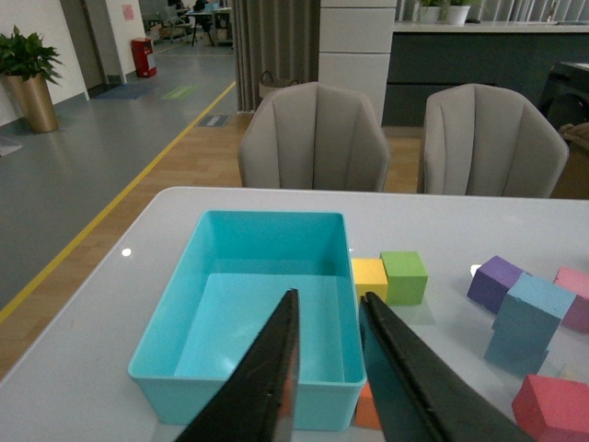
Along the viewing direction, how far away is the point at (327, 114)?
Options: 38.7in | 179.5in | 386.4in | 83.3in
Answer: 38.7in
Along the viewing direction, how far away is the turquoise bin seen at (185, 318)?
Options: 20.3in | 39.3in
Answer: 20.3in
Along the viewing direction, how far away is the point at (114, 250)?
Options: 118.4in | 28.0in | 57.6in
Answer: 28.0in
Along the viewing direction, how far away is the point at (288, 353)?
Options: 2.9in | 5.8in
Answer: 2.9in
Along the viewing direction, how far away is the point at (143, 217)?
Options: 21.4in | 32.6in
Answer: 32.6in
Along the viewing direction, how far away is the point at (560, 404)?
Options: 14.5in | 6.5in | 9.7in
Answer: 14.5in
